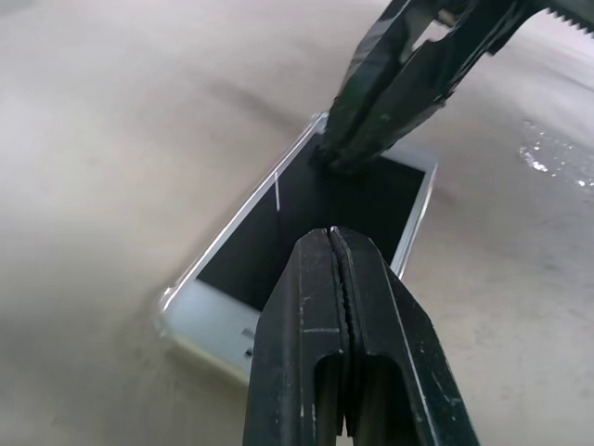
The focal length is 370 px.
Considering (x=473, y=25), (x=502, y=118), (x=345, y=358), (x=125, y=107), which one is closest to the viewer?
(x=345, y=358)

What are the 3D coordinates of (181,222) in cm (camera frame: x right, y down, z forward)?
(-4.1, -0.1, 12.9)

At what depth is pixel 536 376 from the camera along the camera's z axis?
11.8cm

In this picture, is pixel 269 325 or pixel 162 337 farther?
pixel 162 337

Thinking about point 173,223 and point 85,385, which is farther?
point 173,223

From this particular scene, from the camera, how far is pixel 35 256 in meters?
0.109

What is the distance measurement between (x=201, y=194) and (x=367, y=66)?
7.5cm

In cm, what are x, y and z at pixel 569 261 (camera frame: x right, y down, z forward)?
(11.6, 1.6, 15.4)

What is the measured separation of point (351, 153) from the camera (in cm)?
14.1

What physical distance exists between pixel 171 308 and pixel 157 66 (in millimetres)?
131

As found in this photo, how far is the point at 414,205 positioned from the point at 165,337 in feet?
0.345

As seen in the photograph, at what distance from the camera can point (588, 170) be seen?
0.670 feet

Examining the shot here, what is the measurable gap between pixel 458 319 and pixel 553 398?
0.036 meters

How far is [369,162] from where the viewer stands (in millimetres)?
145

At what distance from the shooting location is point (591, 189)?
7.61 inches

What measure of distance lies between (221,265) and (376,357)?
72 mm

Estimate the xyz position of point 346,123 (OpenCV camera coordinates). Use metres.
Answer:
(0.018, -0.037, 0.134)

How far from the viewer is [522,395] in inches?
4.46

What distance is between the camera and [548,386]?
117 mm

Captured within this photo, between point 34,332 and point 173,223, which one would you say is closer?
point 34,332

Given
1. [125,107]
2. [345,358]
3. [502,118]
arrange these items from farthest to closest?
[502,118] → [125,107] → [345,358]

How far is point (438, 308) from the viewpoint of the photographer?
0.127 m

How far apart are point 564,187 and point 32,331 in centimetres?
23.6
